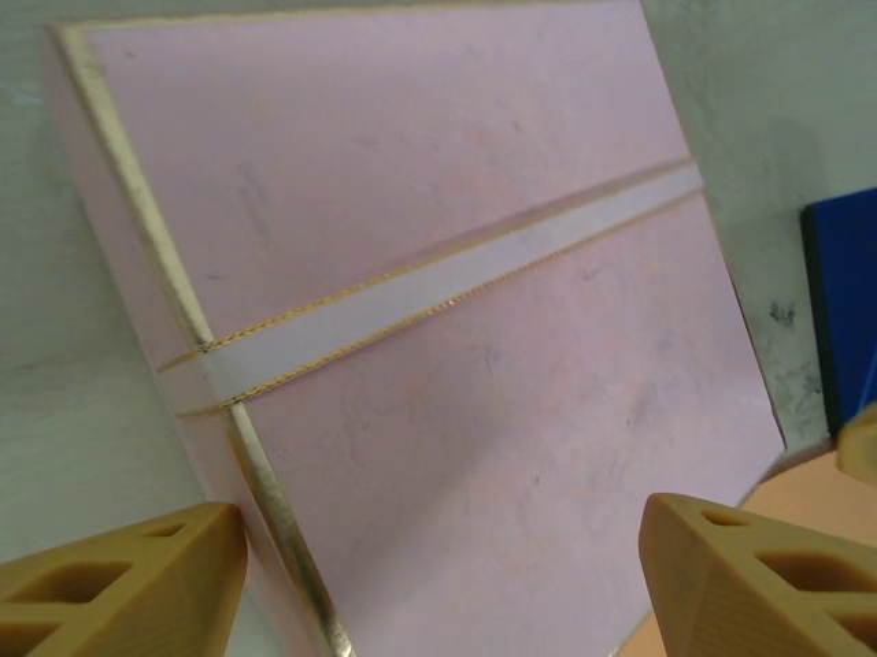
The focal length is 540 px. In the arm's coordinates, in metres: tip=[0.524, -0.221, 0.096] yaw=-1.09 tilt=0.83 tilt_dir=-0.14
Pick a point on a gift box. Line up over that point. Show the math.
Gift box: at (384, 151)
Where the gripper would land: (428, 517)
Offset right in the image ≈ -0.011 m
Offset up in the image ≈ 0.067 m
Image right, in the arm's axes = (cos(yaw), sin(yaw)) = (cos(-1.09), sin(-1.09)) = (0.462, -0.887)
Image up, in the arm's axes = (-sin(yaw), cos(yaw)) = (0.887, 0.462)
Move = offset right × image right + offset up × image up = -0.011 × (0.462, -0.887) + 0.067 × (0.887, 0.462) = (0.054, 0.041) m
New position = tip + move = (0.524, -0.221) + (0.054, 0.041) = (0.578, -0.180) m
Length of the move = √(0.054² + 0.041²) = 0.068 m
Lined up already (within 0.02 m)? 0.068 ≥ 0.02, so no
